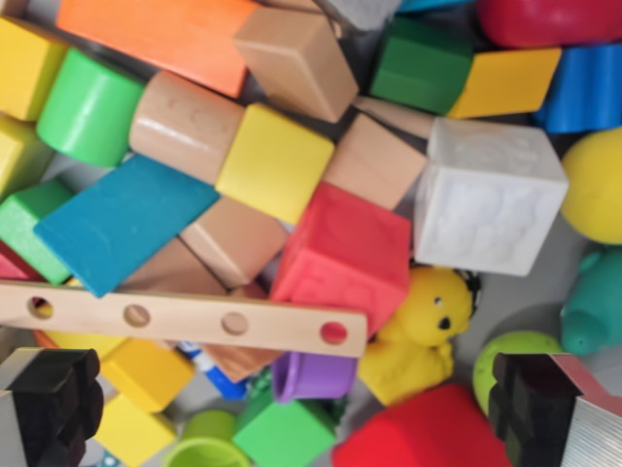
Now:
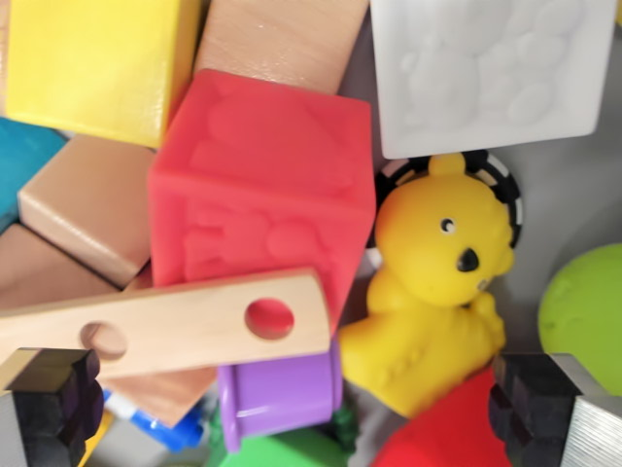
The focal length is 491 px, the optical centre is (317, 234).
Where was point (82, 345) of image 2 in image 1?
[220, 323]
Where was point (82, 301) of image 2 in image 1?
[228, 299]
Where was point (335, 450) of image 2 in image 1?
[330, 420]
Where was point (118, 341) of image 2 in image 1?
[241, 326]
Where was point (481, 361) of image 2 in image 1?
[435, 382]
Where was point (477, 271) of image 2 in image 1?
[448, 330]
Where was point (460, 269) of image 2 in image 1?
[439, 326]
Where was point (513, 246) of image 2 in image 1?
[470, 318]
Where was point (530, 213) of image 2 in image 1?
[484, 299]
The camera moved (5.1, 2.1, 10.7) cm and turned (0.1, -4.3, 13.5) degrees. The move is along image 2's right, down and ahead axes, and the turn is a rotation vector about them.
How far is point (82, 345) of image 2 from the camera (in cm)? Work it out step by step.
In image 1: (220, 323)
Lens distortion: small
Without the rotation = (220, 323) rotated by (-0.1, 4.3, -13.5) degrees = (281, 339)
Disparity in x = 281 - 82 = 199 px
Pixels from centre = 281 - 317 = -36 px
Depth = (focal length * move right - pixels from centre * move ahead) / disparity = (491 * 5.1 - (-36) * 10.7) / 199 = (2504.1 - (-385.2)) / 199 = 2889.3 / 199 = 14.5 cm
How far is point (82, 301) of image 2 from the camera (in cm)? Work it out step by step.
In image 1: (228, 299)
Lens distortion: small
Without the rotation = (228, 299) rotated by (-0.1, 4.3, -13.5) degrees = (283, 314)
Disparity in x = 283 - 82 = 201 px
Pixels from centre = 283 - 317 = -34 px
Depth = (focal length * move right - pixels from centre * move ahead) / disparity = (491 * 5.1 - (-34) * 10.7) / 201 = (2504.1 - (-363.8)) / 201 = 2867.9 / 201 = 14.3 cm
